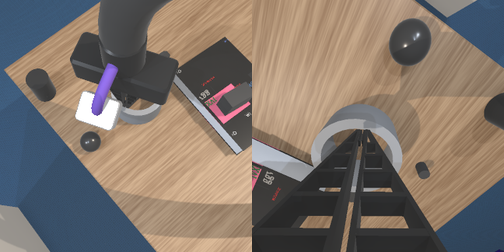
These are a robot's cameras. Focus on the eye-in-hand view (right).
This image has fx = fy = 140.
Who is nearer to the camera, the ball located at column 410, row 42 or the book located at column 259, row 175?
ball
Depth comparison between point column 407, row 157 and point column 434, row 8: which is farther?
point column 434, row 8
In the actual world, point column 434, row 8 is how far from the ball located at column 410, row 42 in inches? Round it.
40
Which is farther away in this picture, the cap located at column 423, row 171 or point column 381, row 27?
cap located at column 423, row 171
Is point column 341, row 70 or point column 261, row 139 the nearer one?
point column 341, row 70
Estimate how far from the lens point column 289, row 123 is. Report lengths in inches. Round it.
7
